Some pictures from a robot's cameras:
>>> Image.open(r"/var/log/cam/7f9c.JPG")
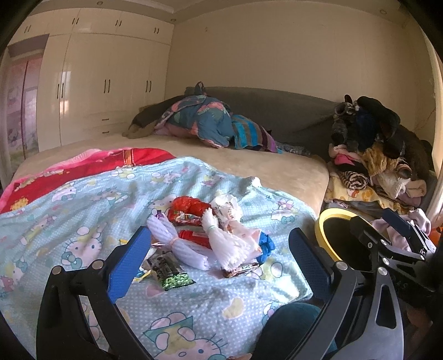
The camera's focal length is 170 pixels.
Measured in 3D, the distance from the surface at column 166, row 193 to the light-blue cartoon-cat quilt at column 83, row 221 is twenty-six centimetres.
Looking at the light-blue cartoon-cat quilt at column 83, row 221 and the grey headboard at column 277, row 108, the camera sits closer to the light-blue cartoon-cat quilt.
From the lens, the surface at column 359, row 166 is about eighty-six centimetres away.
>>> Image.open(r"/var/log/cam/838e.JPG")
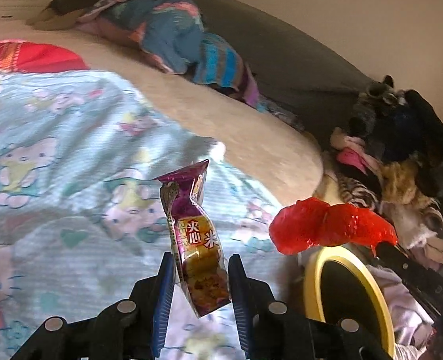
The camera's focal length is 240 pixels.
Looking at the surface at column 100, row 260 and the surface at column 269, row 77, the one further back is the surface at column 269, row 77.
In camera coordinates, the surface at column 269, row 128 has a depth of one hundred centimetres.
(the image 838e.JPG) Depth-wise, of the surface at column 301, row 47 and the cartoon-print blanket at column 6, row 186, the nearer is the cartoon-print blanket at column 6, row 186.
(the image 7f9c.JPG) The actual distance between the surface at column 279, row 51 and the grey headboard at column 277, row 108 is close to eighty-five centimetres.
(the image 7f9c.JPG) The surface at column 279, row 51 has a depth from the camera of one hundred fifty-four centimetres.
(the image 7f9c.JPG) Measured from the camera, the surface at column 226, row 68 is two hundred two centimetres away.
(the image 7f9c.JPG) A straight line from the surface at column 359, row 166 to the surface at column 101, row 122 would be three hundred sixteen centimetres long.
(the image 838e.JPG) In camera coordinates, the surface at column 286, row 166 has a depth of seventy-two centimetres.
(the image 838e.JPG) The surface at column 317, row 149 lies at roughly one hundred twenty-three centimetres from the camera.
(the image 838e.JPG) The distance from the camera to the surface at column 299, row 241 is twenty-two centimetres.
